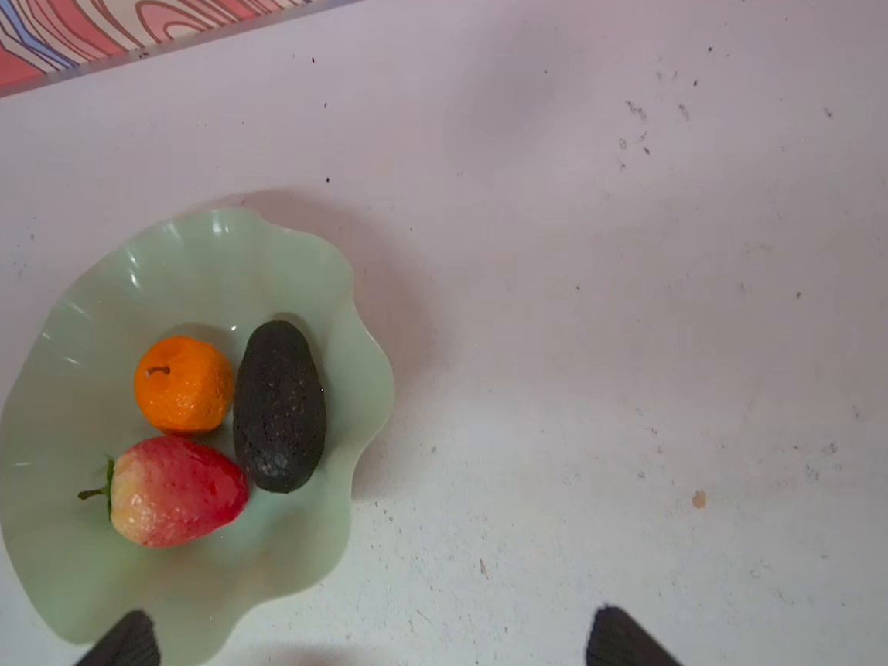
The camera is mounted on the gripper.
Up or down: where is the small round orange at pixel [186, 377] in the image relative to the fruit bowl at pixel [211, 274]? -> Down.
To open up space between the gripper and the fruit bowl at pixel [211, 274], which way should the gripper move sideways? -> Right.
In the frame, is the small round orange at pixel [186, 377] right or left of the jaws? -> Left.
